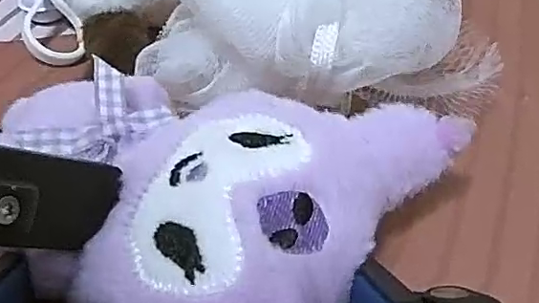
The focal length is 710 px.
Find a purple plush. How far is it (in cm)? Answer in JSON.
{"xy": [208, 291], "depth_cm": 11.9}
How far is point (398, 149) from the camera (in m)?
0.147
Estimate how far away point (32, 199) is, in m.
0.118
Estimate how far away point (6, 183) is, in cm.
11.3
